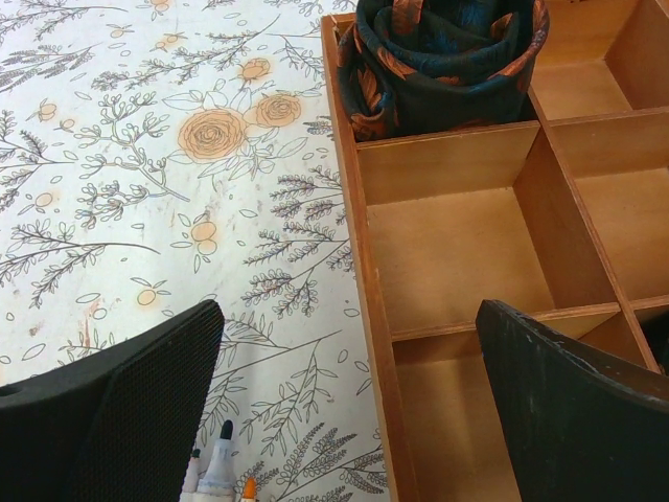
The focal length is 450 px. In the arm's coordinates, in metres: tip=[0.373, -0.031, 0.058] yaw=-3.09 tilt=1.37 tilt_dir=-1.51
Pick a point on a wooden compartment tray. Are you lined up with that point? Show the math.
Wooden compartment tray: at (371, 263)
Going straight down, the gripper lands at: (355, 357)
Gap right in the image ≈ 0.007 m
Gap up in the image ≈ 0.022 m
Image right, in the arm's axes = (cos(yaw), sin(yaw)) = (cos(-3.09), sin(-3.09)) = (-0.999, -0.052)
Image up, in the arm's axes = (-sin(yaw), cos(yaw)) = (0.052, -0.999)
Move = gap right × image right + gap up × image up = 0.007 × (-0.999, -0.052) + 0.022 × (0.052, -0.999) = (-0.006, -0.022) m
Target = tip + move = (0.373, -0.031) + (-0.006, -0.022) = (0.367, -0.053) m
Length of the move = √((-0.006)² + (-0.022)²) = 0.023 m
Lined up (within 0.02 m)? 0.023 ≥ 0.02, so no
